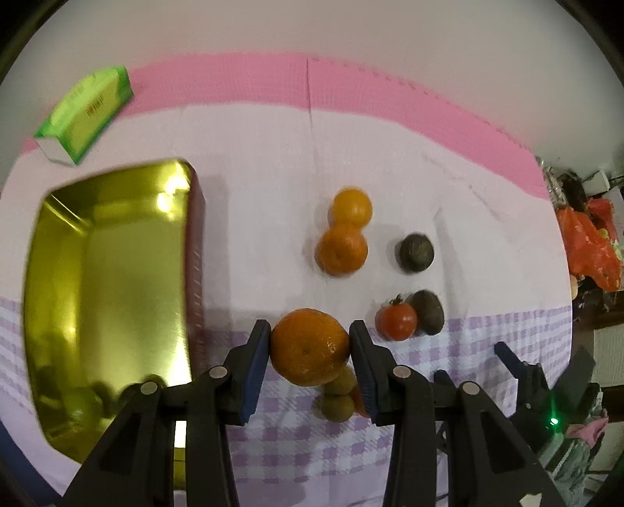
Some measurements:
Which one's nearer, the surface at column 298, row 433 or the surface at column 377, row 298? The surface at column 298, row 433.
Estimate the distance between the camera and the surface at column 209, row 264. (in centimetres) About 17.7 cm.
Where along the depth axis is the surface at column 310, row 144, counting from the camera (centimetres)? About 22.9 cm.
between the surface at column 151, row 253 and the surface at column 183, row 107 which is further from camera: The surface at column 183, row 107.
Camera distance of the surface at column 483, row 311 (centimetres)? About 22.2 cm.
